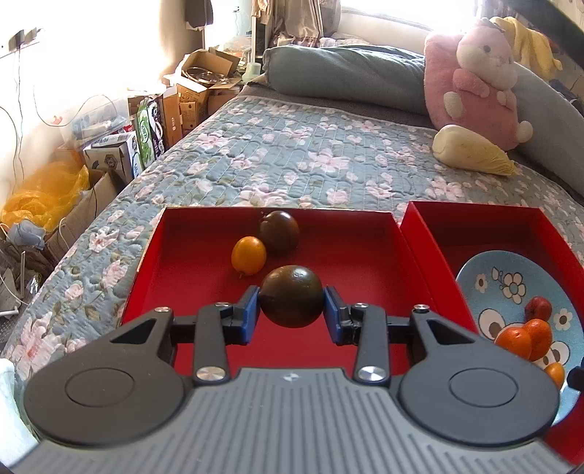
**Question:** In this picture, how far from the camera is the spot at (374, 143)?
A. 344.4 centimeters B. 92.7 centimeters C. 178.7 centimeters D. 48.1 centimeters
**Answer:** D. 48.1 centimeters

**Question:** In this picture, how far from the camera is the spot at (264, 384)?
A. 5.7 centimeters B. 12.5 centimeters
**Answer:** A. 5.7 centimeters

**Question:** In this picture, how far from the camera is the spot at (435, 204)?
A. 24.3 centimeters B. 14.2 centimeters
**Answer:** A. 24.3 centimeters

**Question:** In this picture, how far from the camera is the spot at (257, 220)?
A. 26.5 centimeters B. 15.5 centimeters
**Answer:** A. 26.5 centimeters

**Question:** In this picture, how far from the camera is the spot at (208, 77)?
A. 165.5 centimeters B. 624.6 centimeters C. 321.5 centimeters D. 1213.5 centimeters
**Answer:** A. 165.5 centimeters

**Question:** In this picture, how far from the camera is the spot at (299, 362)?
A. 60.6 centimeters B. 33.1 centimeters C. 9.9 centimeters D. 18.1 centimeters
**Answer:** D. 18.1 centimeters

